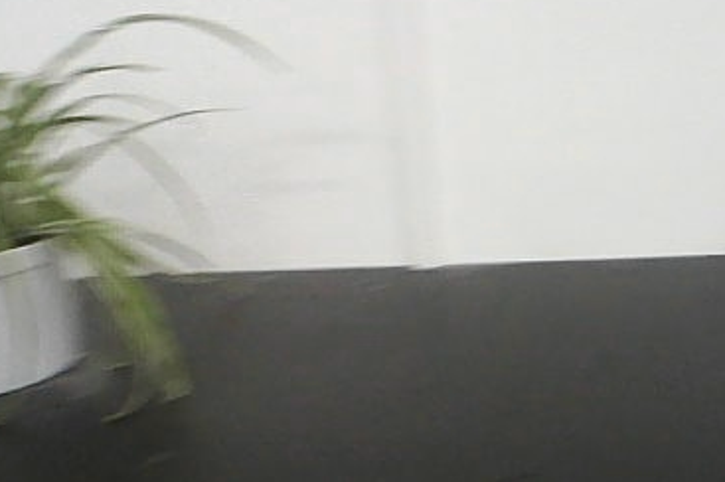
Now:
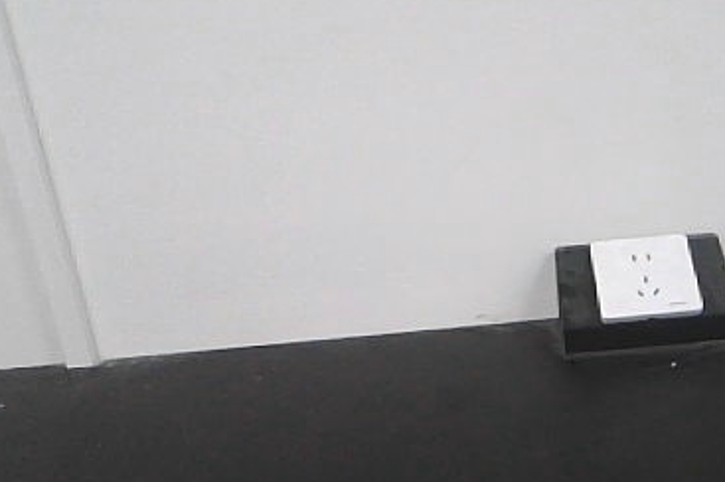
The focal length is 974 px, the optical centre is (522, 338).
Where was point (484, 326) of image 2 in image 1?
out of view
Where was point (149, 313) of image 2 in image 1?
[480, 230]
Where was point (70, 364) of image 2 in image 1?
[421, 266]
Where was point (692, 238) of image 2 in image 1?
out of view
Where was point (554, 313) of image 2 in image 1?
out of view
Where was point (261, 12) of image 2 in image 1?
out of view
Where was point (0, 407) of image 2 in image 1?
[378, 289]
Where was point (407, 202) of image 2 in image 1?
[688, 150]
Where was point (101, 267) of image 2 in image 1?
[450, 193]
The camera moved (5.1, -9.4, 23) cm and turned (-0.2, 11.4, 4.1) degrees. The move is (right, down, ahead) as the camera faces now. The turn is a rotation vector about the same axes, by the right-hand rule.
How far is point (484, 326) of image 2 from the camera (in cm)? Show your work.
Match in image 1: out of view, so can't triangulate
Depth ≈ 87.8 cm
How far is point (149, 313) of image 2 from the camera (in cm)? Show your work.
Match in image 1: (480, 230)
Lens distortion: small
Without the rotation = (480, 230) rotated by (0.2, -11.4, -4.1) degrees = (274, 234)
Disparity in x = 274 − 149 = 125 px
Pixels from centre = 274 − 522 = -248 px
Depth = (focal length × move right − pixels from centre × move ahead) ÷ disparity = (974 × 5.1 − (-248) × 23) ÷ 125 = (4967.4 − (-5704)) ÷ 125 = 10671.4 ÷ 125 = 85.4 cm
